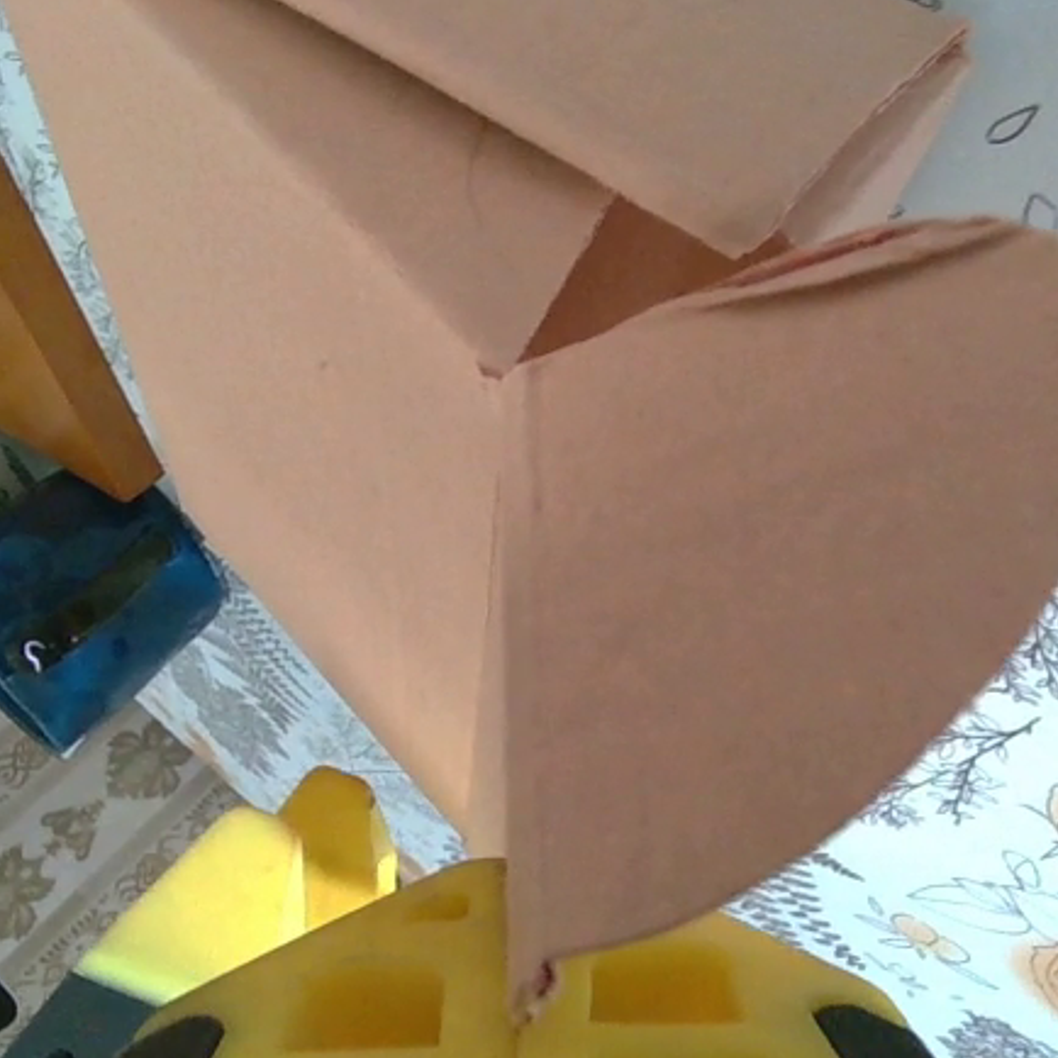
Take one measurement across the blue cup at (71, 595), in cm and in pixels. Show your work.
Actual size ≈ 7.9 cm
Edges: (2, 513), (145, 683)
Size in pixels = √((145 − 2)² + (683 − 513)²) = 222 px
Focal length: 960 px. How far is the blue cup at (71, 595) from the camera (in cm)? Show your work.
Depth = focal length × actual size ÷ size in pixels = 960 × 7.9 ÷ 222 = 34.2 cm
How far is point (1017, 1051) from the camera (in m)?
0.225
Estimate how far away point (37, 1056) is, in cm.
15.8
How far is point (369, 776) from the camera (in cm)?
42.8
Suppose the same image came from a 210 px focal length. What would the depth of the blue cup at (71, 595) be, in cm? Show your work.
Depth = focal length × actual size ÷ size in pixels = 210 × 7.9 ÷ 222 = 7.5 cm
